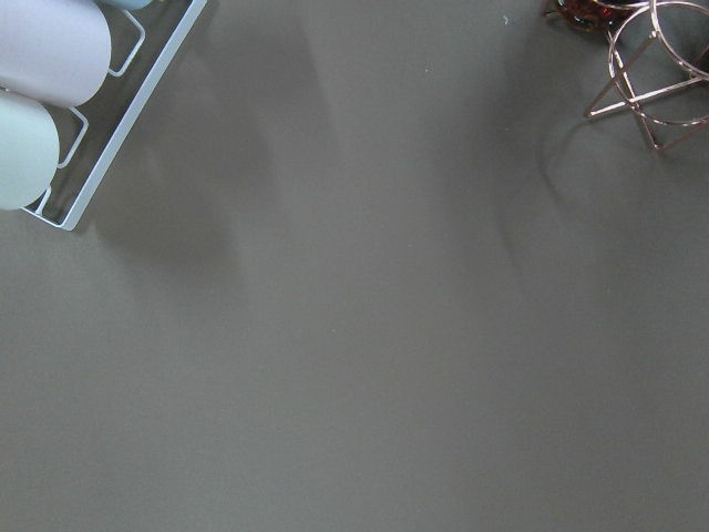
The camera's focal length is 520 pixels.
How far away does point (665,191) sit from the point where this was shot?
Somewhere near 38.6 centimeters.
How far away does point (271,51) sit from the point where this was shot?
Somewhere near 42.5 centimeters.
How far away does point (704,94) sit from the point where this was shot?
Somewhere near 39.3 centimeters.
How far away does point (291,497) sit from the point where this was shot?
Somewhere near 37.9 centimeters.
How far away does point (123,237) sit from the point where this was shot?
Somewhere near 41.5 centimeters.
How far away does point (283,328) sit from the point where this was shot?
Somewhere near 39.5 centimeters.
